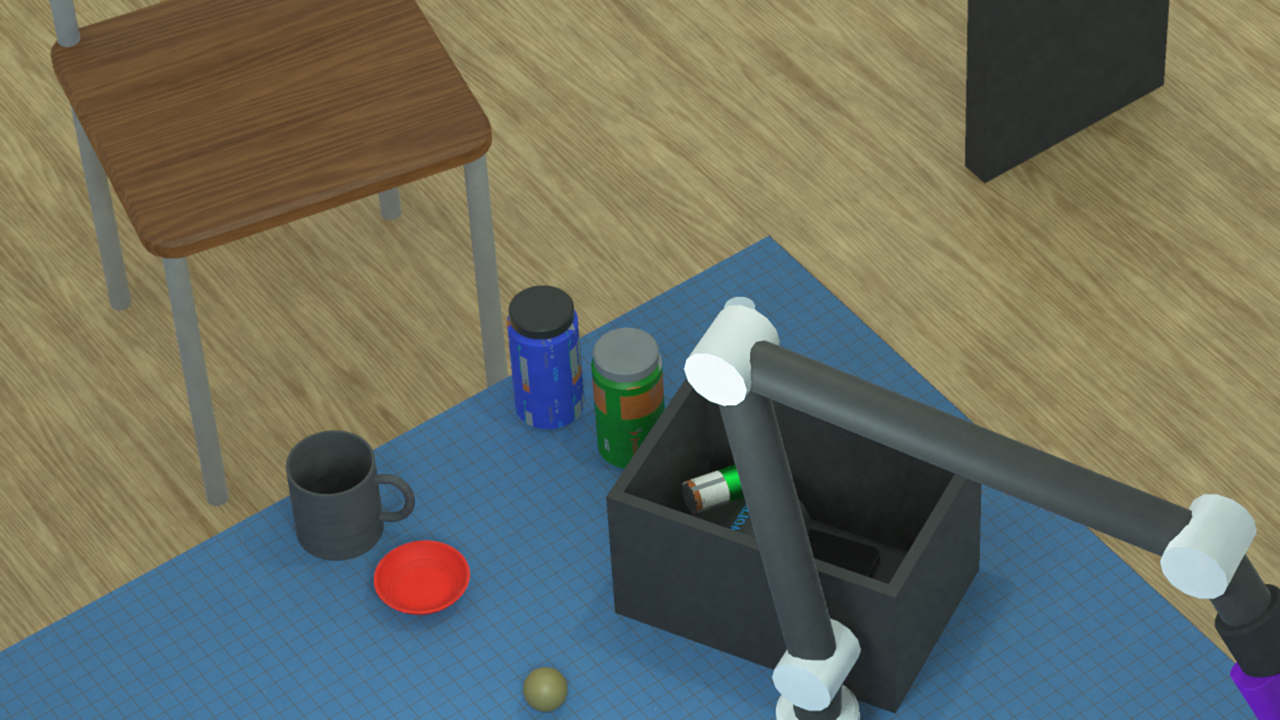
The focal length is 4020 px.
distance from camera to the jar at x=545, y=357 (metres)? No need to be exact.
4.0 metres.

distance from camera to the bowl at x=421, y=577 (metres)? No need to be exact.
4.0 metres.

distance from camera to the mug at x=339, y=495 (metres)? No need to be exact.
3.9 metres.

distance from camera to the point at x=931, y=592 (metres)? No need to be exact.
3.8 metres.

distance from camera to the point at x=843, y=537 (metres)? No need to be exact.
4.0 metres.

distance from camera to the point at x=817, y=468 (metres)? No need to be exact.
3.9 metres.

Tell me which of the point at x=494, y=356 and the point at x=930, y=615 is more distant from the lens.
The point at x=494, y=356.

